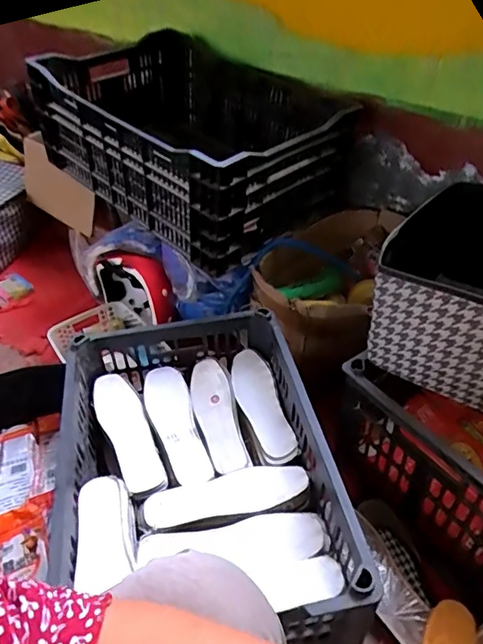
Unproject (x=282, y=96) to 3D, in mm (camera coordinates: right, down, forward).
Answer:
(89, -491, 1093)

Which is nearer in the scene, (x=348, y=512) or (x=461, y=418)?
(x=348, y=512)

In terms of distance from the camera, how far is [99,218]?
1.256 m

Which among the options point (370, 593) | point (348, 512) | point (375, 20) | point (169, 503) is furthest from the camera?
point (375, 20)

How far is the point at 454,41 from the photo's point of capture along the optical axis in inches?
50.52

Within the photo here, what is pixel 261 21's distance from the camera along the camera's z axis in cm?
110.7

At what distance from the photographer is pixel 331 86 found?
3.442ft

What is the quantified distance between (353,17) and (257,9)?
9.36 inches

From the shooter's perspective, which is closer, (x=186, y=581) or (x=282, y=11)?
(x=186, y=581)

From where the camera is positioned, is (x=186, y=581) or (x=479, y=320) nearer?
(x=186, y=581)

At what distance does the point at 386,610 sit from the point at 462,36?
1313 millimetres

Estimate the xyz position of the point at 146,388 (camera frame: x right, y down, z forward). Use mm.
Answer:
(-159, 110, 834)

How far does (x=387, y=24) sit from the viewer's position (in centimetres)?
122.2

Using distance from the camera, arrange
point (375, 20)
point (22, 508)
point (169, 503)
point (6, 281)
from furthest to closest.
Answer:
point (6, 281) → point (375, 20) → point (22, 508) → point (169, 503)

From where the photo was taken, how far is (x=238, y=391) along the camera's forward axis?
2.825 feet

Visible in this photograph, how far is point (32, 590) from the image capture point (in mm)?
268

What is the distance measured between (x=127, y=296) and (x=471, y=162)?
2.669 ft

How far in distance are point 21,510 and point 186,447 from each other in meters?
0.312

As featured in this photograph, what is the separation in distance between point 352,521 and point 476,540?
0.244 m

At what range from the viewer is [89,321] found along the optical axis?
1.197 meters

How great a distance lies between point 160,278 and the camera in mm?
1159

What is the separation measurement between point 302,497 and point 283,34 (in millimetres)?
969

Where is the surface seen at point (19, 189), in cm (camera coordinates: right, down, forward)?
(-68.0, -40.6, 153.9)
